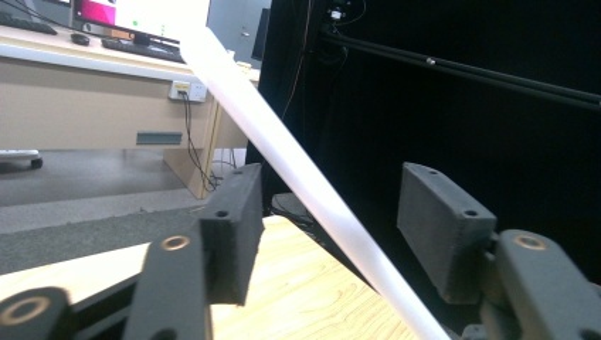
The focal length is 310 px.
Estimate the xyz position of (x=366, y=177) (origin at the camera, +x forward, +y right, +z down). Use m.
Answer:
(1.390, 0.296, 0.034)

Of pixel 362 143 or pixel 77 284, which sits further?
pixel 362 143

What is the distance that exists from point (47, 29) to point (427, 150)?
5.272 ft

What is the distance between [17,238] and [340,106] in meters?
1.430

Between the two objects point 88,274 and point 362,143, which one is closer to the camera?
point 88,274

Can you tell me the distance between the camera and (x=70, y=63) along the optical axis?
113.5cm

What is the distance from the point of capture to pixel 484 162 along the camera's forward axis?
1029 mm

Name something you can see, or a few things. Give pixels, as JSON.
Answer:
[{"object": "rod", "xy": [284, 152]}]

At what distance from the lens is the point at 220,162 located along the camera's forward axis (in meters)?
2.004

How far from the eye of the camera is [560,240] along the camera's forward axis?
902mm

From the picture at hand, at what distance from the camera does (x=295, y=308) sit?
47.1 centimetres

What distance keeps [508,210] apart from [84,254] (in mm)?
1554

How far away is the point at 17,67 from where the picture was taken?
105.8cm

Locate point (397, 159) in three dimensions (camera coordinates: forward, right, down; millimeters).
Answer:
(1269, 399, -45)

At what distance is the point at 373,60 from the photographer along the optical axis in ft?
4.285

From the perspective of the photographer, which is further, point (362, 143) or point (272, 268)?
point (362, 143)

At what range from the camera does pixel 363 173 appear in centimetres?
139.7

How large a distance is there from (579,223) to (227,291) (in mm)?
1136
